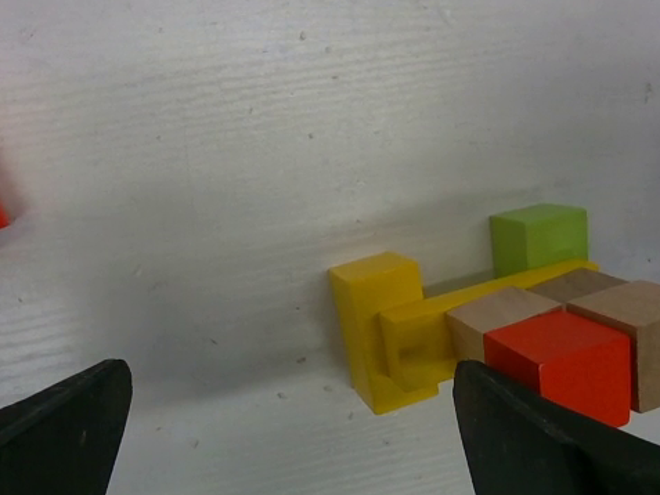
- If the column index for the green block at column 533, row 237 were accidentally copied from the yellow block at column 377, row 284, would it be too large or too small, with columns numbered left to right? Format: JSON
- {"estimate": "too small"}
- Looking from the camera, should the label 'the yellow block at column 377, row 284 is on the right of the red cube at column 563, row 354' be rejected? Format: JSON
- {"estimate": "yes"}
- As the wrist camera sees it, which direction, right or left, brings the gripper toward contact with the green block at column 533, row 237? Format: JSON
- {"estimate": "right"}
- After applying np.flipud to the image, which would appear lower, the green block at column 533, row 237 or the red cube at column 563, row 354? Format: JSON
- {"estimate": "the green block"}
